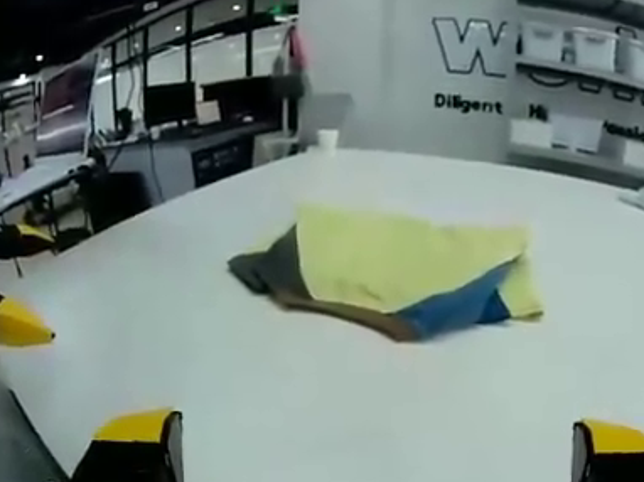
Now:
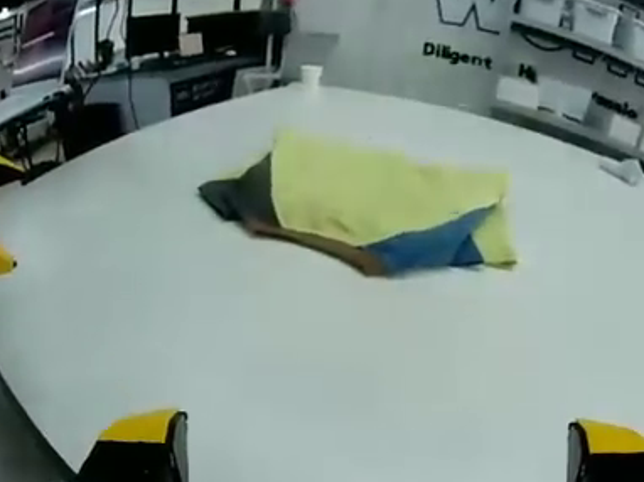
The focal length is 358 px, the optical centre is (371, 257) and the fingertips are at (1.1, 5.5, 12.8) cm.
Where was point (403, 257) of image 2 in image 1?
[431, 321]
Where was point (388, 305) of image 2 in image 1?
[419, 370]
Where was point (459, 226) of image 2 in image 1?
[485, 283]
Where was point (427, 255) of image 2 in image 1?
[455, 315]
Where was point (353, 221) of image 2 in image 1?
[381, 288]
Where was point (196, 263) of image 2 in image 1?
[230, 337]
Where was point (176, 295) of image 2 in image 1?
[212, 369]
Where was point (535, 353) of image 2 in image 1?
[566, 400]
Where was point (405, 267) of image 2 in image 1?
[434, 330]
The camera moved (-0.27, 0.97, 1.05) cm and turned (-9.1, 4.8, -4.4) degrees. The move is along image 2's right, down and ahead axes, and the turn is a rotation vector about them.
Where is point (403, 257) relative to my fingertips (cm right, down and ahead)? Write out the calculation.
In image 1: (431, 321)
Lens distortion: small
Without the rotation = (431, 321) rotated by (9.1, -4.8, 4.4) degrees = (397, 266)
Parallax in y = 266 - 257 = 9 px, too small to triangulate
Estimated depth ~ 31.8 cm
Right of the camera = (x - centre x) * depth / focal length = (403 - 371) * 31.8 / 358 = 2.8 cm
Down from the camera = (y - centre y) * depth / focal length = (257 - 257) * 31.8 / 358 = 0.0 cm
From the fingertips = (right, down, depth) - fingertips = (2.8, 0.0, 31.8) - (1.1, 5.5, 12.8) = (1.7, -5.5, 19.0) cm
Is that point where the fingertips would close? no
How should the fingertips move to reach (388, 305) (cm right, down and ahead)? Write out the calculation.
In image 1: (419, 370)
Lens distortion: small
Without the rotation = (419, 370) rotated by (9.1, -4.8, 4.4) degrees = (381, 312)
Parallax in x = 381 - 388 = -7 px, too small to triangulate
Estimated depth ~ 27.8 cm
Right of the camera = (x - centre x) * depth / focal length = (388 - 371) * 27.8 / 358 = 1.3 cm
Down from the camera = (y - centre y) * depth / focal length = (305 - 257) * 27.8 / 358 = 3.7 cm
From the fingertips = (right, down, depth) - fingertips = (1.3, 3.7, 27.8) - (1.1, 5.5, 12.8) = (0.2, -1.8, 15.0) cm
Is that point where the fingertips would close? no
